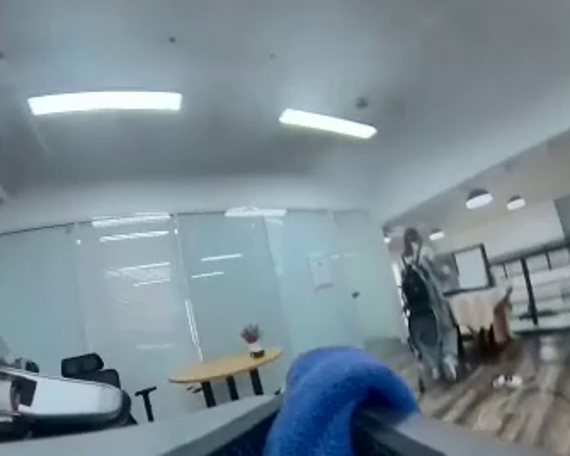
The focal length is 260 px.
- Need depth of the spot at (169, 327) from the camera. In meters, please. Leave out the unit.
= 2.47
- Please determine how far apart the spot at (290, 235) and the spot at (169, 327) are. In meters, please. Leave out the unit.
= 1.88
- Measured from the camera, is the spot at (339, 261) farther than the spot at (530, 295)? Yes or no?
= Yes
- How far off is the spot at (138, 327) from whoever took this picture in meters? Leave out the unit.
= 2.35
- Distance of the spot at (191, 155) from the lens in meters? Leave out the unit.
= 3.32
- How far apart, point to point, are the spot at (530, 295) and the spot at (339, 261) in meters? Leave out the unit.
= 2.57
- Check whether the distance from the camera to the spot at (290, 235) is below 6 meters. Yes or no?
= Yes
